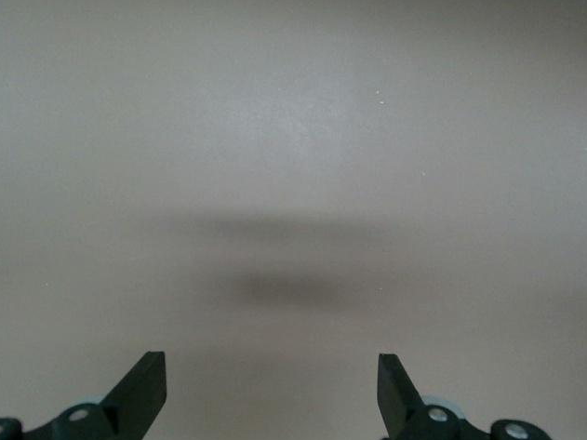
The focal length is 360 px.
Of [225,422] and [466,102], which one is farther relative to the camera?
[225,422]

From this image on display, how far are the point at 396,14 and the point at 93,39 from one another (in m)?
0.356

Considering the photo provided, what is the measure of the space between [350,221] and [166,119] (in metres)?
0.256

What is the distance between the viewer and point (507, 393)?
489 mm

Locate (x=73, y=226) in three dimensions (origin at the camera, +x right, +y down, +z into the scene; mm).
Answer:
(-276, 8, 453)

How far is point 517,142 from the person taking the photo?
1.451ft

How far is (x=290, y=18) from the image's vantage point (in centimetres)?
42.3

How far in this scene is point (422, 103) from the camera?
43.6cm

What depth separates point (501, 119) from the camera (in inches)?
17.27

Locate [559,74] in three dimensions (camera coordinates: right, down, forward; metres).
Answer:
(0.321, -0.175, 0.434)

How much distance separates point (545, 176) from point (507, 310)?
0.588 feet

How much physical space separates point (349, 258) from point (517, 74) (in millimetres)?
300

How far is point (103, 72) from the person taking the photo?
42.9 centimetres

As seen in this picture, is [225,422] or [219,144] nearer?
[219,144]

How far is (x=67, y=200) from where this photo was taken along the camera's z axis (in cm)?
44.9

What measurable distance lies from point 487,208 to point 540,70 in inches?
6.90

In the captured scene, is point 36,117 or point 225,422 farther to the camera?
point 225,422

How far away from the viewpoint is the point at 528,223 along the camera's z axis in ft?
1.498

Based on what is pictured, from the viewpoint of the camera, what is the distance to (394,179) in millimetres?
448

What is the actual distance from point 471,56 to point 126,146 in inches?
16.83

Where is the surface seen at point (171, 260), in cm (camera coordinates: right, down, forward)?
(-15.5, 5.2, 46.0)
